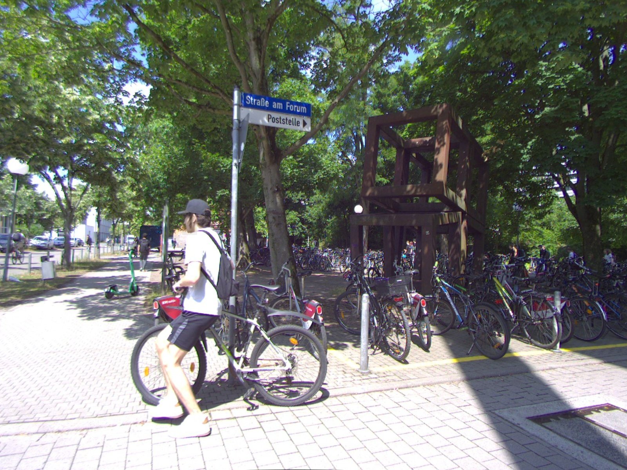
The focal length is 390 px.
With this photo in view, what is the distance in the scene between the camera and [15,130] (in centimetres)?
917

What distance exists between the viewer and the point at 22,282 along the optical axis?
41.0 feet

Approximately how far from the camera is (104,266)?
2033 cm

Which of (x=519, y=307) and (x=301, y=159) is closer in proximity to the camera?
(x=519, y=307)

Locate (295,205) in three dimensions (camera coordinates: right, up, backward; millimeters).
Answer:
(-2267, 3488, -47853)

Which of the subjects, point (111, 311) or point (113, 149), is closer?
point (111, 311)

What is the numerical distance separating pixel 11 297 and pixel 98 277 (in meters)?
5.53

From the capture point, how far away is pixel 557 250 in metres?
31.8

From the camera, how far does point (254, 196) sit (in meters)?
17.1

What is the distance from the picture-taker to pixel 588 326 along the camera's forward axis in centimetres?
669

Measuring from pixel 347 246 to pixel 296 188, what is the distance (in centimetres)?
634

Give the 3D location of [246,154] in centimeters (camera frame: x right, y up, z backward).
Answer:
(-243, 281, -1389)

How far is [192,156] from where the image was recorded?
16615 millimetres

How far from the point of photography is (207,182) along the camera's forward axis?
1835 cm

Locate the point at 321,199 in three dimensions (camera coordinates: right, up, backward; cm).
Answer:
(78, 318, -3643)

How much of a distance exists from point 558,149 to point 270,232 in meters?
6.06

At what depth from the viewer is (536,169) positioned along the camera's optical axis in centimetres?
830

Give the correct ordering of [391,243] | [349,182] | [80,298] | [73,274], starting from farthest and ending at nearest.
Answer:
[349,182]
[73,274]
[391,243]
[80,298]

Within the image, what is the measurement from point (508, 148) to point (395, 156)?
13.8ft

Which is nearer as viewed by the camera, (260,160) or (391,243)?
(260,160)

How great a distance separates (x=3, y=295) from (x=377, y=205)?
33.6ft

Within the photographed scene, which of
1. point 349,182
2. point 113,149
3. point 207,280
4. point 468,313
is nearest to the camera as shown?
point 207,280

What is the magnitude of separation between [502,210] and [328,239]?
93.6 feet
